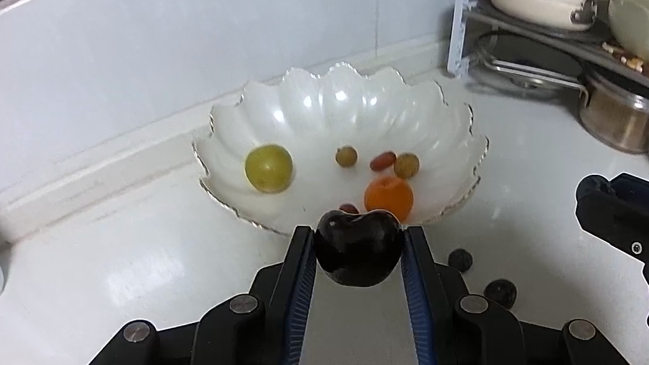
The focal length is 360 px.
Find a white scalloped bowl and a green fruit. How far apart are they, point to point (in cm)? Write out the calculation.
White scalloped bowl: pixel (310, 114), depth ≈ 45.3 cm
Green fruit: pixel (268, 167), depth ≈ 34.2 cm
Gap in the image plane ≈ 6.5 cm
Depth gap = 45.3 - 34.2 = 11.1 cm
Straight-line distance = sqrt(gap in the image plane^2 + depth gap^2) = sqrt(6.5^2 + 11.1^2) = 12.9 cm
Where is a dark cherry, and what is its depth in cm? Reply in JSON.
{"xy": [356, 247], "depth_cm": 11.1}
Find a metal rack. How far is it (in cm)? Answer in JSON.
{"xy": [472, 7], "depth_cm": 52.5}
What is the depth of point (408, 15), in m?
0.553
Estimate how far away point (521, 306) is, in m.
0.264
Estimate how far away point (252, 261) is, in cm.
30.5
